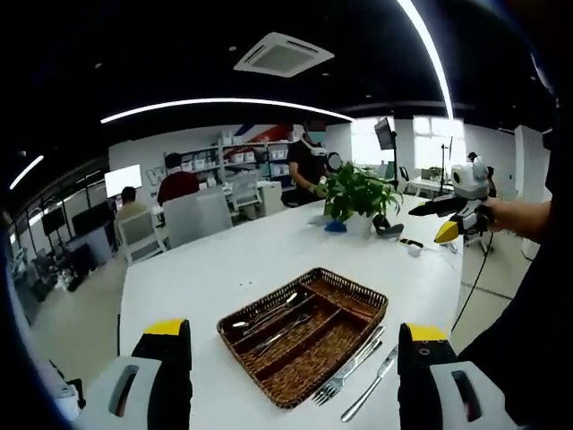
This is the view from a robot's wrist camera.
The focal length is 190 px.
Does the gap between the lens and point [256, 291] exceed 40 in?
No
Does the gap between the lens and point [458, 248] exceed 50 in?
No
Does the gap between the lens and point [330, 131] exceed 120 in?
Yes
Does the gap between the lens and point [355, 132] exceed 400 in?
No
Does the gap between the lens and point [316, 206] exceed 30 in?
Yes
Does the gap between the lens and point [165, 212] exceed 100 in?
No
